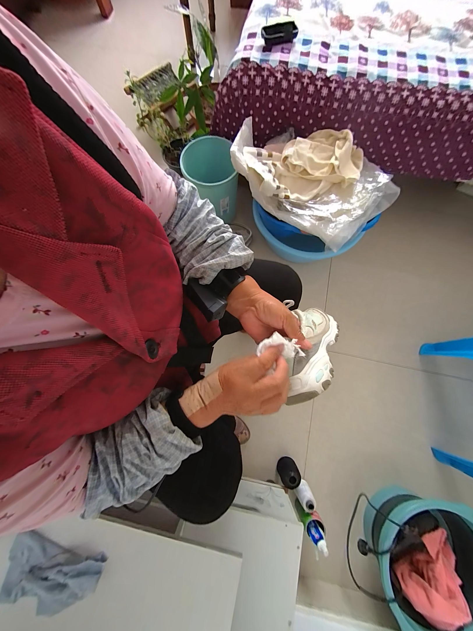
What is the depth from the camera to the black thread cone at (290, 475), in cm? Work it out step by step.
Opposite edges: (280, 457), (296, 488)
True span across the line of sight ≈ 12.7 cm
Span in the image = √((296 - 280)² + (488 - 457)²) = 35 px
Focal length ≈ 210 px
Distance from the camera = focal length × true span / span in the image = 210 × 12.7 / 35 = 76.2 cm
